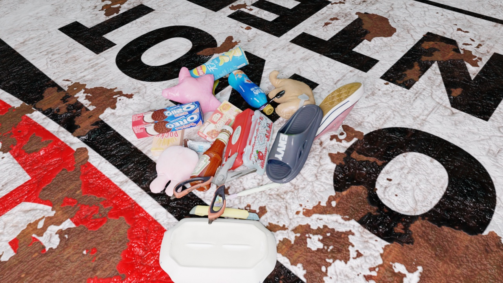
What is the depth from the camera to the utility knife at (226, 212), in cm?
90.3
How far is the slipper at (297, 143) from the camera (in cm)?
98.7
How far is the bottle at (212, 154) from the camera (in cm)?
99.5
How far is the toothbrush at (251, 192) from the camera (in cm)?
94.3
